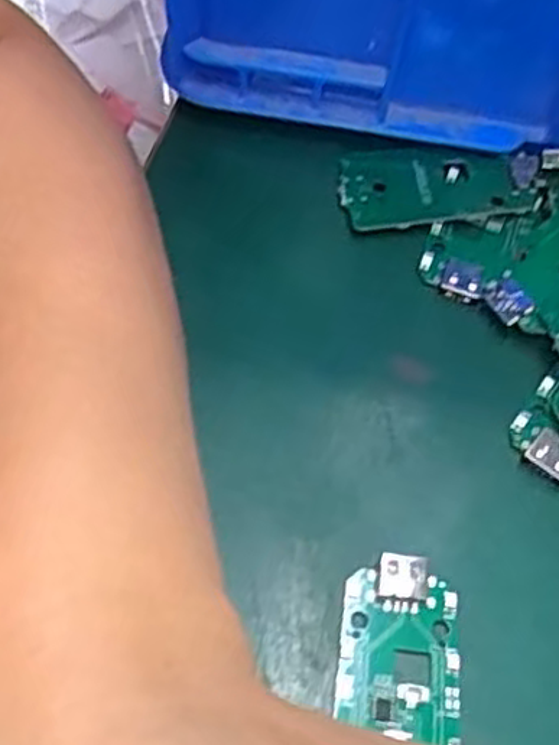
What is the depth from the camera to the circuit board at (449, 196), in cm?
29.8
